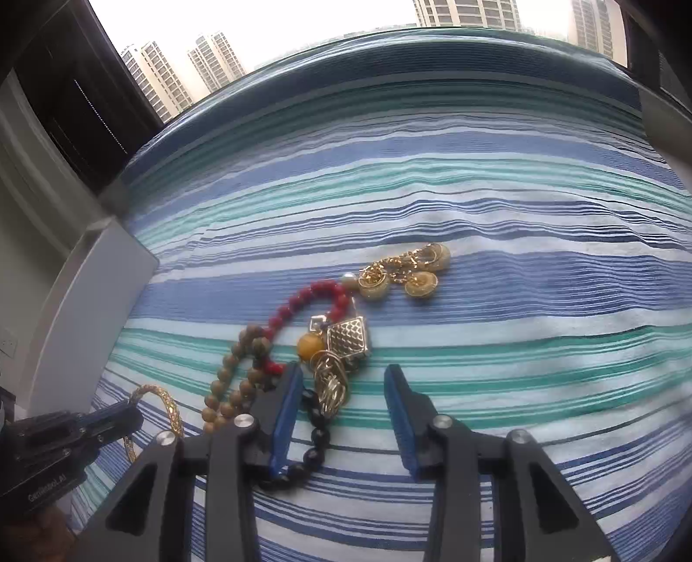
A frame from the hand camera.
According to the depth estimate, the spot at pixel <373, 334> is 0.16m from the camera.
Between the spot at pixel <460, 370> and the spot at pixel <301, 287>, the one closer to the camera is the spot at pixel <460, 370>.
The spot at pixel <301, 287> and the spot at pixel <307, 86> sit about 0.34m from each other.
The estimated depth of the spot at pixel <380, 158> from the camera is 0.28m.
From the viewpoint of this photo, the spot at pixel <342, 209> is 0.25m away.
